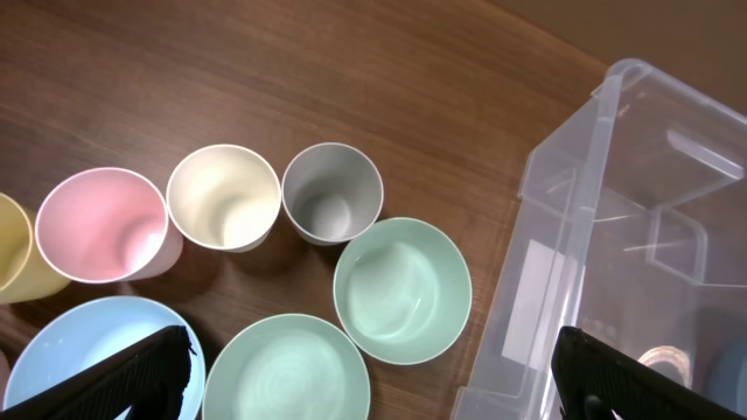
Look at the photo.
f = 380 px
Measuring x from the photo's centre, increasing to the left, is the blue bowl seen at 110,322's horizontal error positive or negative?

positive

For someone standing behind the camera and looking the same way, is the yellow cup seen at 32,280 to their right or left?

left

